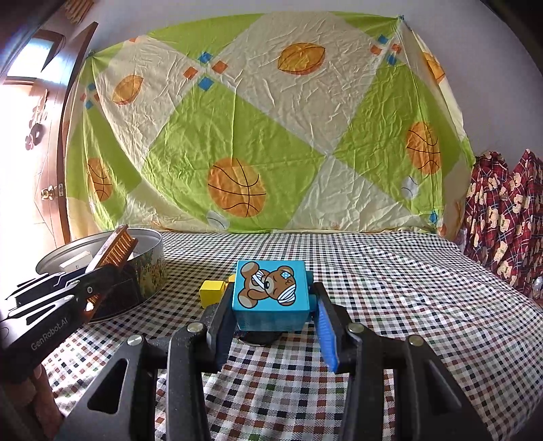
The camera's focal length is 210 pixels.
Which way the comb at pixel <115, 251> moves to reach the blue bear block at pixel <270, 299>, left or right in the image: right.
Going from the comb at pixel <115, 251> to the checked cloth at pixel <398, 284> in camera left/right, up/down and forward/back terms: 34 cm right, 6 cm down and 13 cm forward.
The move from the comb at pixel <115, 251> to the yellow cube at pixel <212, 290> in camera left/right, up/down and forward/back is 7 cm right, 5 cm down and 9 cm forward.
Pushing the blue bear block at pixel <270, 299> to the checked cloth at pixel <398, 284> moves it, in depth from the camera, farther
